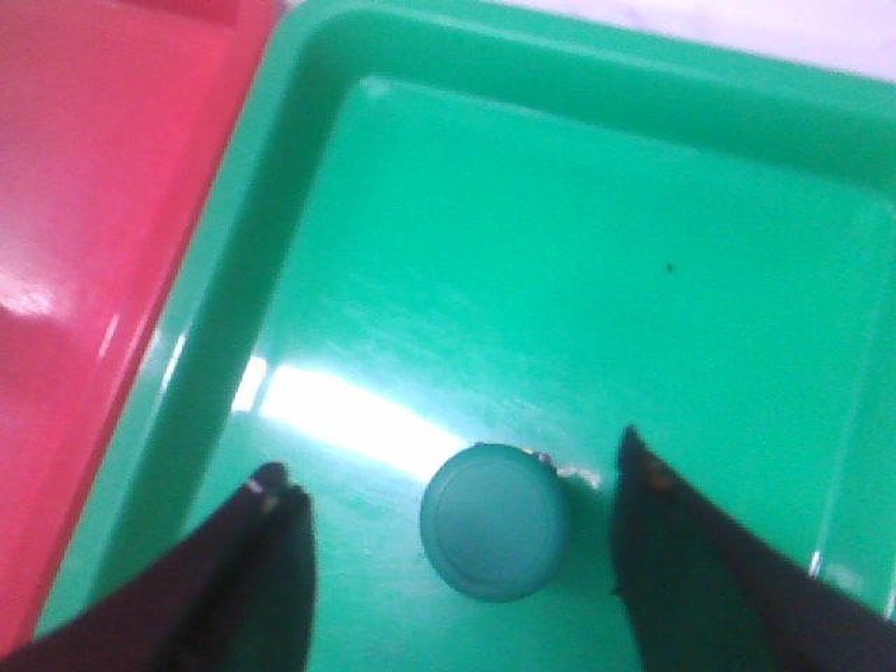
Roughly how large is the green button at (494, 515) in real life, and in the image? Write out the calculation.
True size ≈ 3.7 cm
Opposite edges: (494, 444), (494, 599)
Size in pixels = 599 - 444 = 155 px
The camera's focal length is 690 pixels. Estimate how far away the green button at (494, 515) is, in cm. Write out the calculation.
Depth = focal length × true size / size in pixels = 690 × 3.7 / 155 = 16.5 cm
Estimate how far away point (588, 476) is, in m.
0.24
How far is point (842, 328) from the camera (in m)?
0.24
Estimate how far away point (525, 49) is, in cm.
25.0
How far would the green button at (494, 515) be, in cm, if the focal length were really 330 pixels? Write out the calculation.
Depth = focal length × true size / size in pixels = 330 × 3.7 / 155 = 7.9 cm
